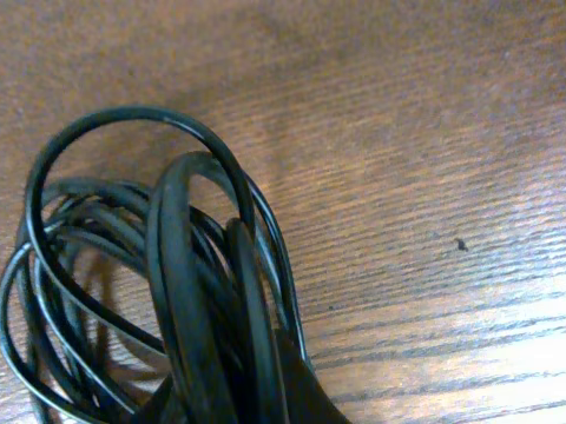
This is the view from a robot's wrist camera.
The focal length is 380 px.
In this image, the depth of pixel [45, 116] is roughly 4.7 inches.
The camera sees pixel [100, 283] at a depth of 4.6 inches.
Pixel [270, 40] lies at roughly 4.6 inches from the camera.
